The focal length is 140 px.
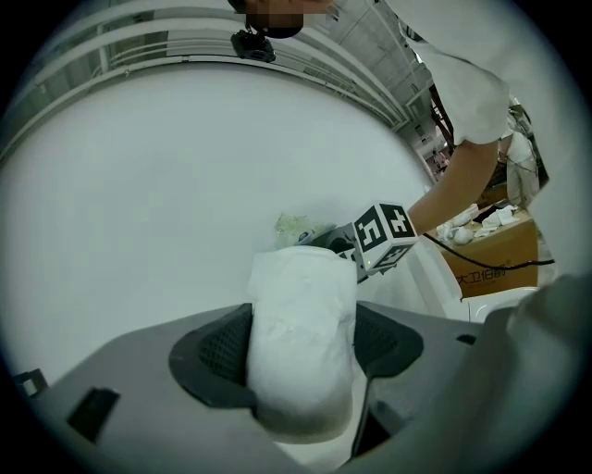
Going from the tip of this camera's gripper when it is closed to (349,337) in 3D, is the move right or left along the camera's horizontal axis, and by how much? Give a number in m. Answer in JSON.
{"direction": "right", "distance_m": 0.028}

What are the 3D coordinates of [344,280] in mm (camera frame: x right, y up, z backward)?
(33, -29, -89)

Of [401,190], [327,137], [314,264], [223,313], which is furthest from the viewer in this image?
[401,190]

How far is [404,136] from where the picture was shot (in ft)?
8.037

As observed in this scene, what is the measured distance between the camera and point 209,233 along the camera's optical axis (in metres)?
0.294

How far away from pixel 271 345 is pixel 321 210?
1.429 feet

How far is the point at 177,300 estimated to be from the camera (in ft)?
0.735

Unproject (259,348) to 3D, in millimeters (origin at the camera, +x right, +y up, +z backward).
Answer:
(-22, -68, -71)

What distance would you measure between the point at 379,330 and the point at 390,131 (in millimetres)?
2962

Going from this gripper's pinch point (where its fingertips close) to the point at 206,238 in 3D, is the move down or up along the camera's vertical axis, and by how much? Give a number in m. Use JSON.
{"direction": "up", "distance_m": 0.050}

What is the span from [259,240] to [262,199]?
4.65 inches

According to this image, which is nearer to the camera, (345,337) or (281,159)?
(345,337)

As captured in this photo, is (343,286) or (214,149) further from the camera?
(214,149)

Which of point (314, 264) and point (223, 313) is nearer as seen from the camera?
point (223, 313)

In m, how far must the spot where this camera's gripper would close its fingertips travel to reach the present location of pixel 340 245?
0.211

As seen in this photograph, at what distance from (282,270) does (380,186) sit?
0.893 metres

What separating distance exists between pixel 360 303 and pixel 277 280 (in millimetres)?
58

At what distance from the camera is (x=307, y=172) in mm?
487

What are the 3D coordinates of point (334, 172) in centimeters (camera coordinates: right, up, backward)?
(16.9, 27.8, -56.0)

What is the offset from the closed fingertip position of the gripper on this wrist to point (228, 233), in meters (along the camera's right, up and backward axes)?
(-0.168, 0.061, -0.204)

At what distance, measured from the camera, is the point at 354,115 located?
1082 millimetres

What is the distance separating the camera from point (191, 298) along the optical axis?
0.240 metres

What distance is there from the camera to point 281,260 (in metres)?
0.094

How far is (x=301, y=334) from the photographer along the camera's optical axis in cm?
7.0

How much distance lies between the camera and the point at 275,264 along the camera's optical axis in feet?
0.307

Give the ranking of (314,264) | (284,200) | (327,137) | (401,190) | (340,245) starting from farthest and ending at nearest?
(401,190) → (327,137) → (284,200) → (340,245) → (314,264)
